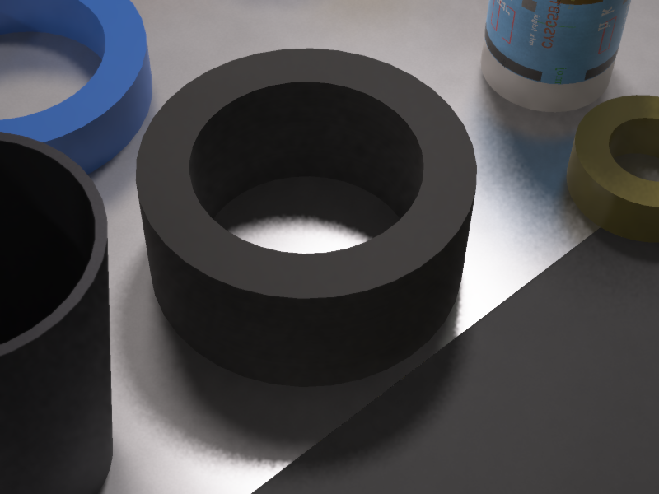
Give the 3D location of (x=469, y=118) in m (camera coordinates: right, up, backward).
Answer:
(0.055, 0.050, -0.480)

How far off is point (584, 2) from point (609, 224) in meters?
0.08

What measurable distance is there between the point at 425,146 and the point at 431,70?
102 millimetres

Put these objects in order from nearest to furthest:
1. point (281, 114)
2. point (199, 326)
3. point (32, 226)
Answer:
1. point (32, 226)
2. point (199, 326)
3. point (281, 114)

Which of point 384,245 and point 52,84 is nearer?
point 384,245

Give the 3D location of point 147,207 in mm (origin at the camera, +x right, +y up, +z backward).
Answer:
(-57, 12, -385)

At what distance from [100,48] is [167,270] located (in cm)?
14.4

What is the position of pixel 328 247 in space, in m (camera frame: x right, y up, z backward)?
(0.000, 0.000, -0.438)

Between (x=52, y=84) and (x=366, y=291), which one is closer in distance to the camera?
(x=366, y=291)

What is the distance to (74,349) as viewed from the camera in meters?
0.30

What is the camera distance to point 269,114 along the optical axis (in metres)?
0.43

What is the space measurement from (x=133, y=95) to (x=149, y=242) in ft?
0.28

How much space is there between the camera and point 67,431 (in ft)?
1.08

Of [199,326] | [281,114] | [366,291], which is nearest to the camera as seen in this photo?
[366,291]

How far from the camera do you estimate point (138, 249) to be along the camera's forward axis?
0.44 m

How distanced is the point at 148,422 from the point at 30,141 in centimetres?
11.0

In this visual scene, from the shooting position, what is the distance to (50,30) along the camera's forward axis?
50.7cm

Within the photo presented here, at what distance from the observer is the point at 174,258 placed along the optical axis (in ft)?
1.24

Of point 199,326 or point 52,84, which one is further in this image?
point 52,84

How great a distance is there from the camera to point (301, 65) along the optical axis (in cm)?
42.8

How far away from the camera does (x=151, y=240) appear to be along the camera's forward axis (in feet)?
1.28

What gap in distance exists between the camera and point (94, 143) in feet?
1.48

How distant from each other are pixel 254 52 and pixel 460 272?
14.8 centimetres
